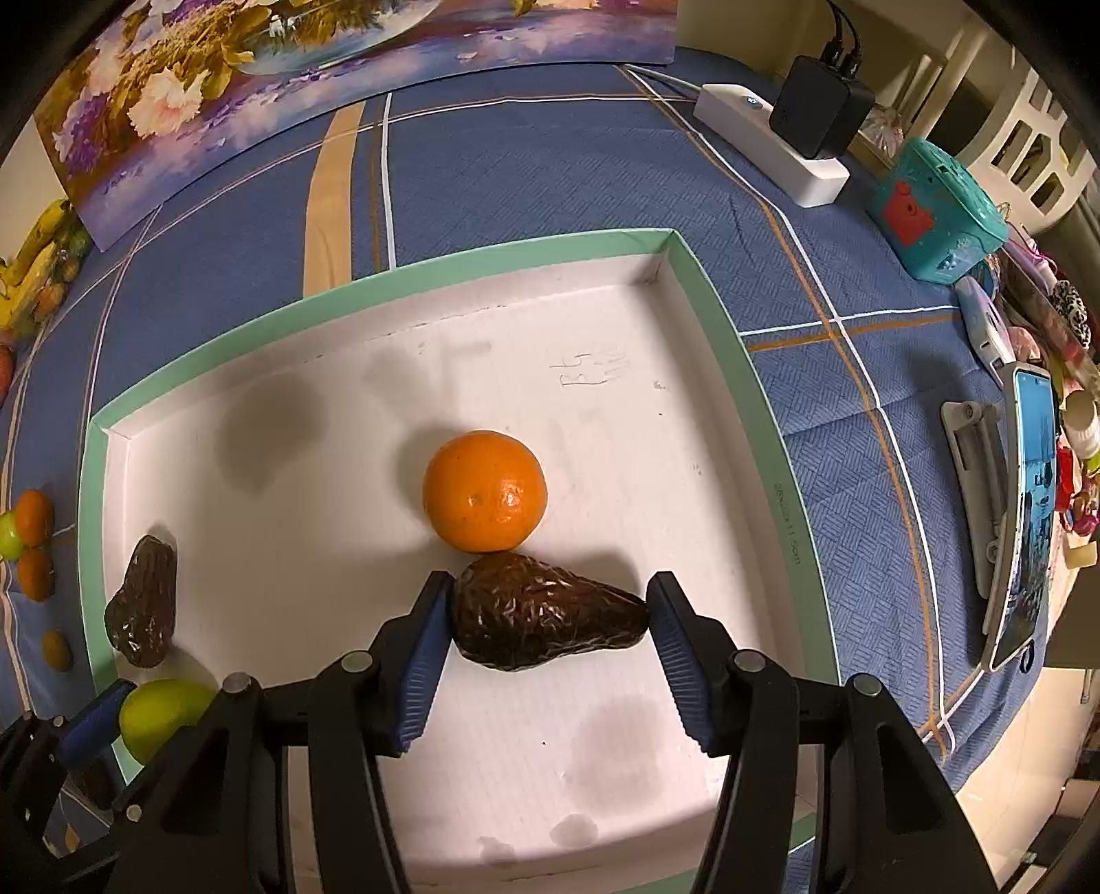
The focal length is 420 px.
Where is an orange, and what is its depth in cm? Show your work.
Pixel: (485, 492)
Endpoints: (422, 492), (547, 492)
Apparent span = 547 - 422 = 125 px
Actual span ≈ 3.5 cm
Distance = focal length * actual span / apparent span = 420 * 3.5 / 125 = 11.8 cm
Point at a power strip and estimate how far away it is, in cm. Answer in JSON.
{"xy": [769, 140], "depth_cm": 17.3}
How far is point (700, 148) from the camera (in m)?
0.193
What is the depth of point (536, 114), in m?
0.195
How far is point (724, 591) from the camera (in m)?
0.130
